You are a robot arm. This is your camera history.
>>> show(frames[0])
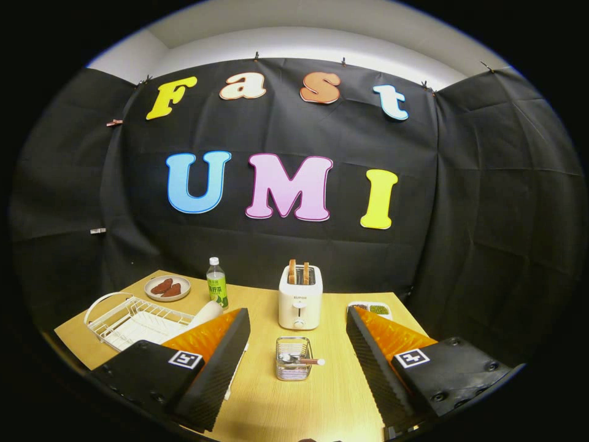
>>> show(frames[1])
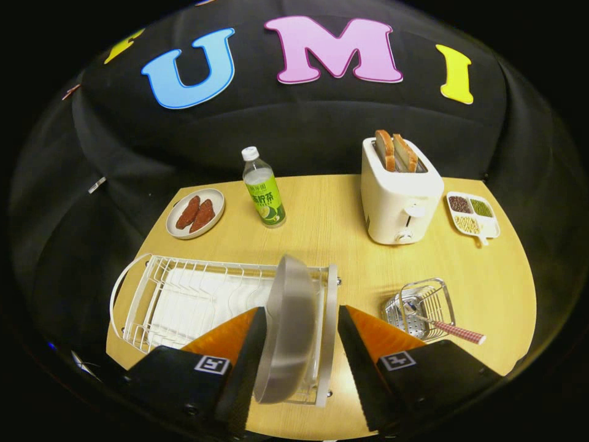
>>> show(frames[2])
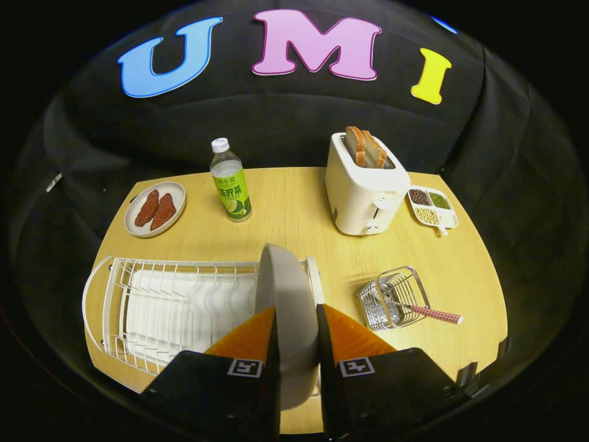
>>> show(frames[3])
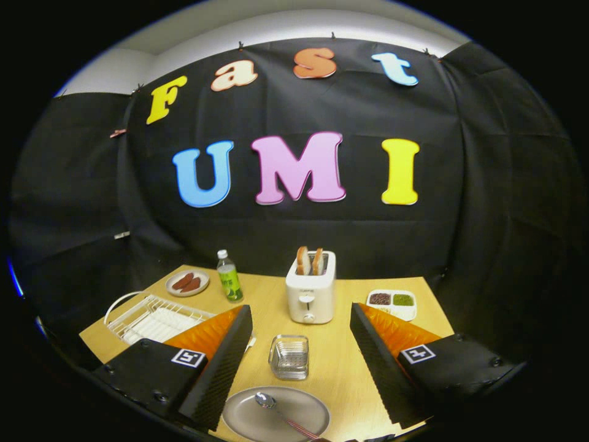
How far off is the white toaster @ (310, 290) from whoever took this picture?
0.451 meters
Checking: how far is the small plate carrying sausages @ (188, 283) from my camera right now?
0.698 meters
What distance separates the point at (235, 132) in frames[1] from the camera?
0.541 meters
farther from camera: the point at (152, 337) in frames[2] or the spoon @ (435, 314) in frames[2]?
the point at (152, 337) in frames[2]
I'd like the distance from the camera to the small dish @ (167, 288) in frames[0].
0.635 meters
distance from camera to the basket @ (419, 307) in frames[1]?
0.262 meters
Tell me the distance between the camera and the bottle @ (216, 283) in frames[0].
0.569 meters
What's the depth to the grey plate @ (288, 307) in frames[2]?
0.110 meters
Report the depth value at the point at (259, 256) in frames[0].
0.843 meters
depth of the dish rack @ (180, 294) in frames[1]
0.348 meters
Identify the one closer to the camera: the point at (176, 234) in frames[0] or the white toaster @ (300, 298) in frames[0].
the white toaster @ (300, 298) in frames[0]
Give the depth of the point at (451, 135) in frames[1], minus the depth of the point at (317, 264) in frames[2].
0.092 meters
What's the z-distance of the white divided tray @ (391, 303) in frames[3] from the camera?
0.514 meters
